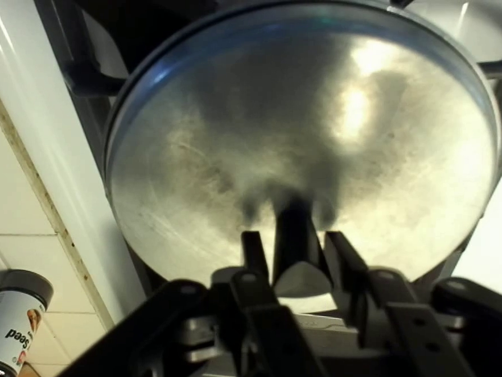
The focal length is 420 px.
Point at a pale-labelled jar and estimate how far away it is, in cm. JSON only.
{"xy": [3, 325], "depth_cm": 33.2}
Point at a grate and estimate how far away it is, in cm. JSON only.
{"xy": [97, 85], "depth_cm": 22.2}
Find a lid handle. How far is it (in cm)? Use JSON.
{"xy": [302, 276], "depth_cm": 14.6}
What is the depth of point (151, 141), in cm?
14.9
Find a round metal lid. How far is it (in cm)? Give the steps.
Position in the image: (302, 131)
Edge pixels: (106, 143), (500, 137)
Size in pixels = sqrt((500 - 106)^2 + (143 - 137)^2) = 394 px
Actual size: about 13.9 cm
Depth = focal length * actual size / size in pixels = 420 * 13.9 / 394 = 14.8 cm
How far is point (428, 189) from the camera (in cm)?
15.4
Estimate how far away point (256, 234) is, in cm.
15.9
